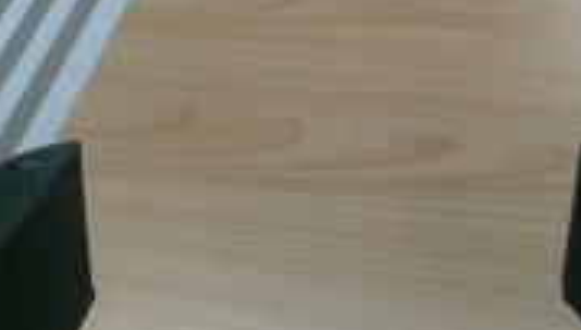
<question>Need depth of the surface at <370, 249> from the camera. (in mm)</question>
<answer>211 mm</answer>
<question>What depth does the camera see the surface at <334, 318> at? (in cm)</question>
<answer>20.0 cm</answer>
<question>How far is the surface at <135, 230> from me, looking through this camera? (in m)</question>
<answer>0.230 m</answer>
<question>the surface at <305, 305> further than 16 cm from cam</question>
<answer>yep</answer>
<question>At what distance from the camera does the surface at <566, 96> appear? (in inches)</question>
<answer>9.0 in</answer>
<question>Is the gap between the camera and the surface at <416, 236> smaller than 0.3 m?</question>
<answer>yep</answer>
